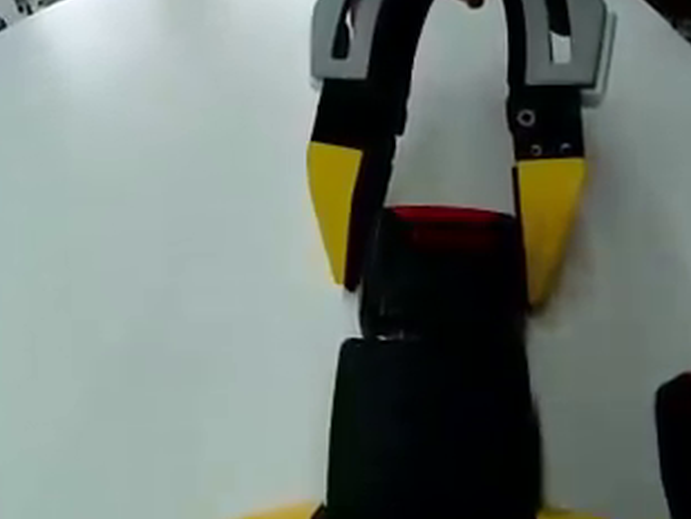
For this image, is the camera closer to pixel (253, 115) or not, when compared with pixel (99, 238)?
Answer: no
For this image, is the camera closer to pixel (620, 343) or not, when compared with pixel (629, 90)?
Answer: yes
For this image, is the camera closer to pixel (542, 307) or not, when compared with pixel (133, 229)?
Answer: yes
how far apart pixel (542, 307) and pixel (99, 238)
(in centimeters)
Answer: approx. 19.4 centimeters
Can you tell if pixel (562, 61) is more than 6 centimeters away from the camera?
Answer: yes
How far are pixel (620, 343) and pixel (133, 229) from each other? (in centimeters)
Answer: approx. 20.8 centimeters
What's the 3D distance pixel (629, 90) to pixel (562, 61)? (in centimeters)
Answer: approx. 15.2 centimeters
